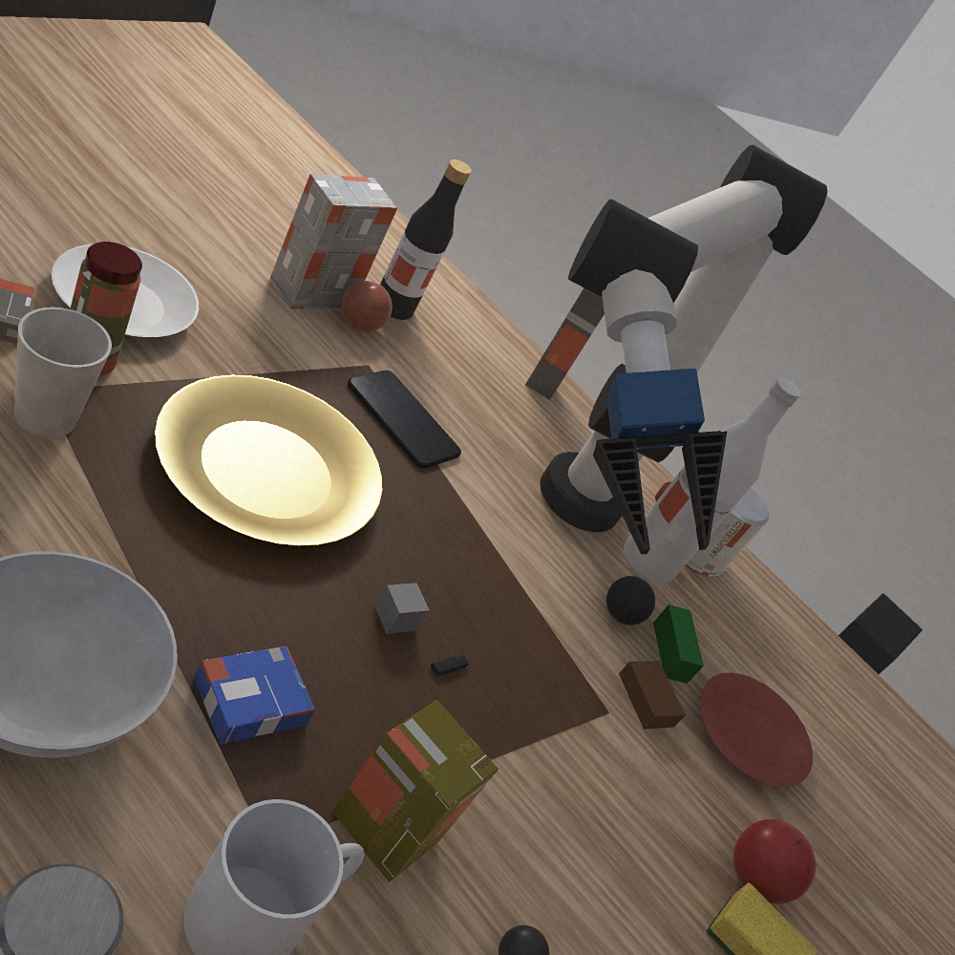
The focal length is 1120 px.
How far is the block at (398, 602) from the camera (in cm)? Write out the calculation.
Real size ≈ 5.2 cm
Opposite edges: (391, 584), (411, 630)
Size in pixels = √((411 - 391)² + (630 - 584)²) = 50 px
Distance = focal length × real size / size in pixels = 1120 × 5.2 / 50 = 116.5 cm
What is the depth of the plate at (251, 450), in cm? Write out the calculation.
Real size ≈ 25.1 cm
Opposite edges: (164, 407), (374, 512)
Size in pixels = √((374 - 164)² + (512 - 407)²) = 235 px
Distance = focal length × real size / size in pixels = 1120 × 25.1 / 235 = 119.6 cm
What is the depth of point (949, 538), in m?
3.491
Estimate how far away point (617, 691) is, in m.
1.227
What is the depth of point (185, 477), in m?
1.153
